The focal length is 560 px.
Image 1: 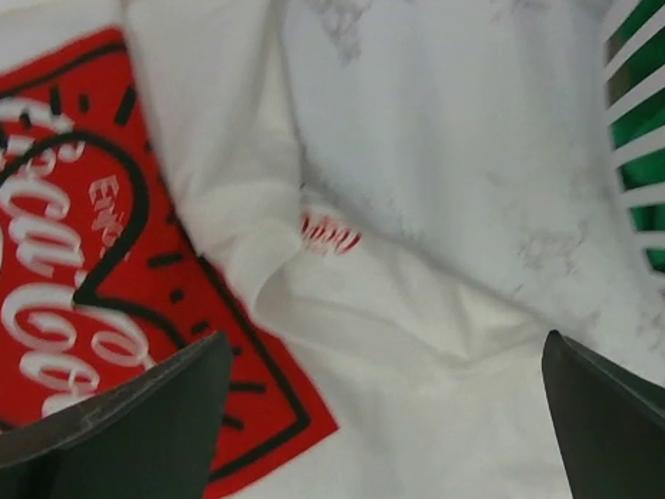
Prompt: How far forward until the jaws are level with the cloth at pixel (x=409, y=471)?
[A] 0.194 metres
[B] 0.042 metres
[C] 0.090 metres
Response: [B] 0.042 metres

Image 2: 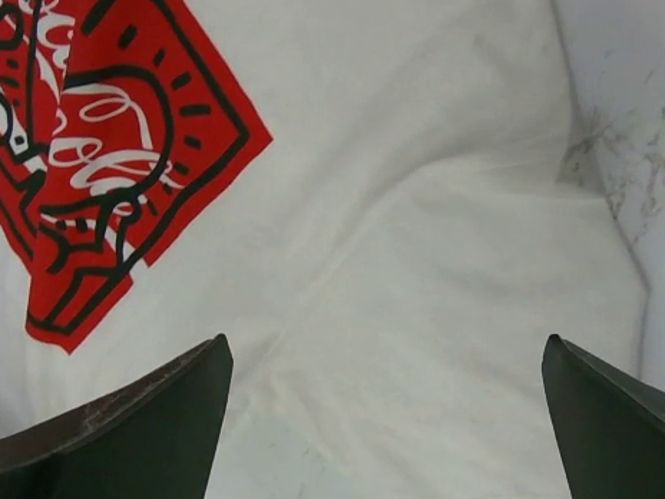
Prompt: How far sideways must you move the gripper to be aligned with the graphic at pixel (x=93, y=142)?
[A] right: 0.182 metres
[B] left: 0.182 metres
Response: [B] left: 0.182 metres

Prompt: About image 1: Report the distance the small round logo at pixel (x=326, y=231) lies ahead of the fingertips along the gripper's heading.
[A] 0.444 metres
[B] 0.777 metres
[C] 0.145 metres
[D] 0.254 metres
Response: [C] 0.145 metres

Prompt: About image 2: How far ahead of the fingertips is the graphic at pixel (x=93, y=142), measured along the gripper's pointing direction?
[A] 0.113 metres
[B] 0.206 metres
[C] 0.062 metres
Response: [B] 0.206 metres

